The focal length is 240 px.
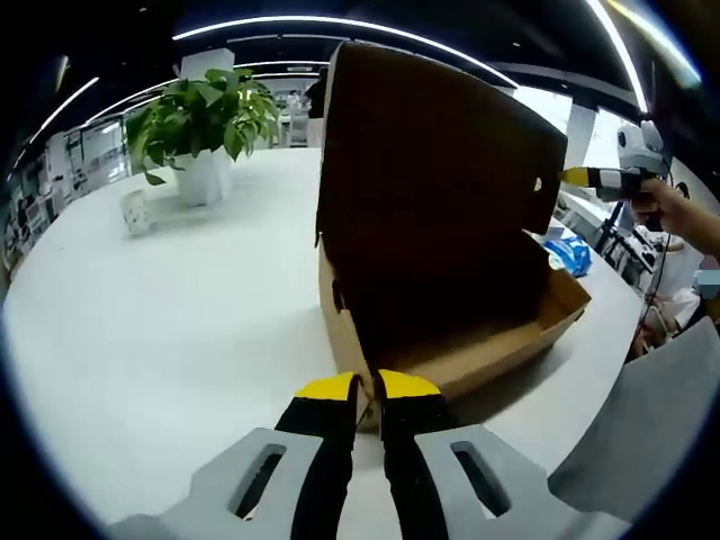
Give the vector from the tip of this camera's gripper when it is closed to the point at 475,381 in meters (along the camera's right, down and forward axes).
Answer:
(0.080, 0.033, 0.023)

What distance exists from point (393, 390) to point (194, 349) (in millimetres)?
218

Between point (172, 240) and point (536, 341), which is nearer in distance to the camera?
point (536, 341)

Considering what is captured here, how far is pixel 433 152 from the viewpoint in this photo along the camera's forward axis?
192 mm

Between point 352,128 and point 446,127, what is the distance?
8.6 centimetres

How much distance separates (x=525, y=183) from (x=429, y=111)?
0.16 meters

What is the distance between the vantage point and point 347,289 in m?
0.26

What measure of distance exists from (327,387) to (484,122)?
0.24 meters

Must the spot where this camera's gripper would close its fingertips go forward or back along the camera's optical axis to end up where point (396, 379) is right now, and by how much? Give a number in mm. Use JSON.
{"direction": "back", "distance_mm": 26}

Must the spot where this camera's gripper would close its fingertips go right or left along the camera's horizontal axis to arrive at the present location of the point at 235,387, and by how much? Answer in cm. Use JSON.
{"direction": "left", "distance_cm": 11.8}

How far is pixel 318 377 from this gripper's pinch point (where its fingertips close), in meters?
0.10

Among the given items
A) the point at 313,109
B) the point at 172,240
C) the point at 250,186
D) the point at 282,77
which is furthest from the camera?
the point at 282,77

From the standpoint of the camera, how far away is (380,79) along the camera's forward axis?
0.13m

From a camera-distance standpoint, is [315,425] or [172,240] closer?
[315,425]

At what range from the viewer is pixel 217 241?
0.33m

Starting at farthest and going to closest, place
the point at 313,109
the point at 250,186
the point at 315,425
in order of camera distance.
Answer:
the point at 313,109, the point at 250,186, the point at 315,425

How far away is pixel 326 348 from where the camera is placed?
8.75 inches

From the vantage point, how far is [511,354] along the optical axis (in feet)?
0.46

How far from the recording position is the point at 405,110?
0.530ft

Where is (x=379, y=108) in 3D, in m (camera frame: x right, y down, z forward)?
(0.008, -0.123, 0.155)

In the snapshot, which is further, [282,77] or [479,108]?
[282,77]

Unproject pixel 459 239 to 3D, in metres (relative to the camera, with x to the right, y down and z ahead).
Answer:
(0.105, -0.033, 0.261)

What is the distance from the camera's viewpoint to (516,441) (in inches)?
5.88

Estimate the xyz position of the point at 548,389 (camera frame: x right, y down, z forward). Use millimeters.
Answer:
(212, 145, 193)

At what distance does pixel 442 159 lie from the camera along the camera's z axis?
19.8 centimetres

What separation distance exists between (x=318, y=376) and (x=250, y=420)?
0.252 feet

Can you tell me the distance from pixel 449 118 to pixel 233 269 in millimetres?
311
